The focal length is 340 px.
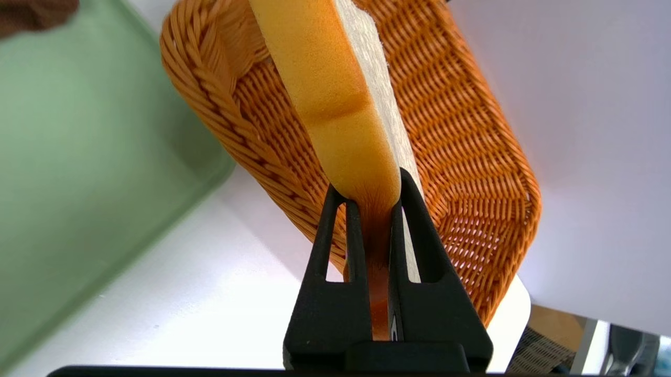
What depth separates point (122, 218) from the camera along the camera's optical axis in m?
0.212

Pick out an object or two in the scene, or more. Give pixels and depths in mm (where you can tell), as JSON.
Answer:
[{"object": "orange basket", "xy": [471, 152], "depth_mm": 311}, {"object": "bread slice", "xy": [335, 99]}]

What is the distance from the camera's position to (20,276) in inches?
7.29

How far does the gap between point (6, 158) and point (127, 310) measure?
0.108 metres

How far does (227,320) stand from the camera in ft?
0.802

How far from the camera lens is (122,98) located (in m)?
0.216

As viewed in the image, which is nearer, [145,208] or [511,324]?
[145,208]

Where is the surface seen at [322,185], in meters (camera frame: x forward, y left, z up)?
(0.276, 0.013, 0.005)

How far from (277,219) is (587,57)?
0.826 feet

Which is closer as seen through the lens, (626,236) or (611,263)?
(626,236)

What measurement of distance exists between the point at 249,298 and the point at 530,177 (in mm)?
259

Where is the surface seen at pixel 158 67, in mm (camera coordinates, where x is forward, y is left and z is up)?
(228, 121, 83)

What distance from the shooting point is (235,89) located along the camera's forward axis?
24.1cm

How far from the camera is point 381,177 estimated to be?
0.314ft

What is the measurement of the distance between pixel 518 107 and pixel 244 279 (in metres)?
0.262

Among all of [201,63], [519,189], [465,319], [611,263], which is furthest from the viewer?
[611,263]

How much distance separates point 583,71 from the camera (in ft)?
0.787

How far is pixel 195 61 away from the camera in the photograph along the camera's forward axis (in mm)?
159
